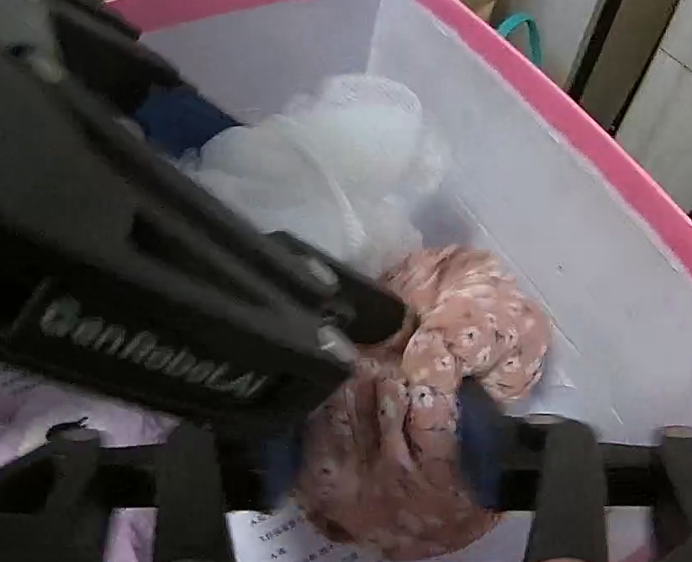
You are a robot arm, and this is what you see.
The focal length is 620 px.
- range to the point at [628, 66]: 95 cm
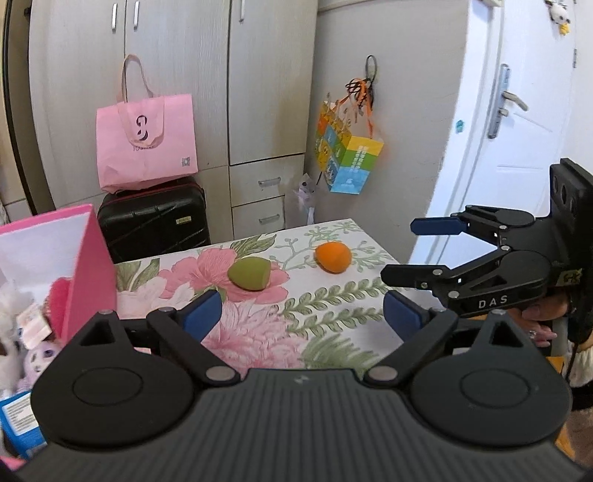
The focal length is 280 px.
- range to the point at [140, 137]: 68 cm
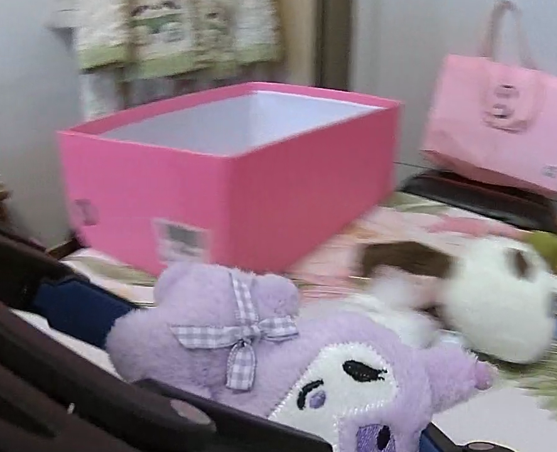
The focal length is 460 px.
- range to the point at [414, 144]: 112 cm
